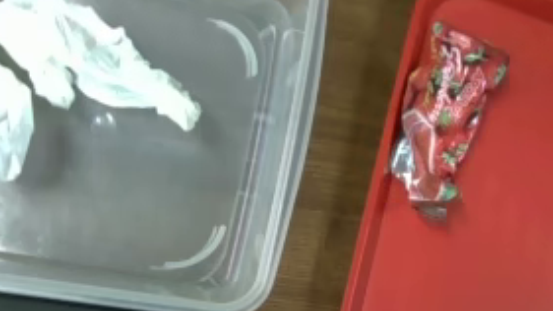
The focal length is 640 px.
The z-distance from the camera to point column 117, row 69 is 34.6 centimeters.
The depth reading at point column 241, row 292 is 27.0 centimeters.
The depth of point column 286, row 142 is 28.2 centimeters.
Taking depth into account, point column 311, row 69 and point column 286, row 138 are 3.3 centimeters apart.
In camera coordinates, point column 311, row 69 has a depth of 28.7 centimeters.
